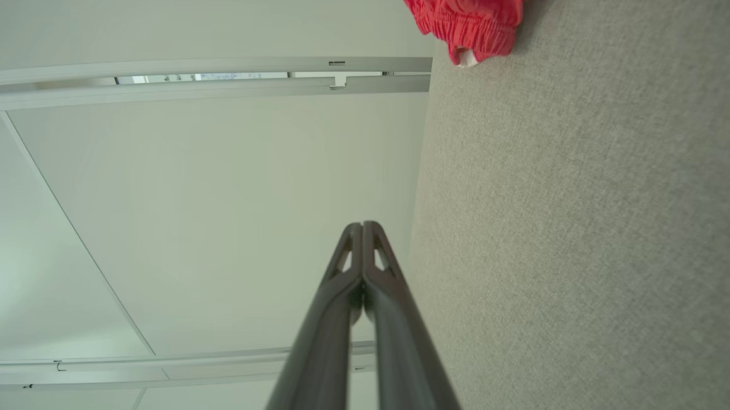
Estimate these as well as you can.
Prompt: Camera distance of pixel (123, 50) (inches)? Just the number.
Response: 25

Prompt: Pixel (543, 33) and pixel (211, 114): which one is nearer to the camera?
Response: pixel (543, 33)

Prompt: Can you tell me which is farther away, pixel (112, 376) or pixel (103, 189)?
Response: pixel (112, 376)

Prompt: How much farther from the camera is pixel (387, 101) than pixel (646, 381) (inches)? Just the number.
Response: 24

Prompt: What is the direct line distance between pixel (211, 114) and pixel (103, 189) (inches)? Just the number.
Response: 15

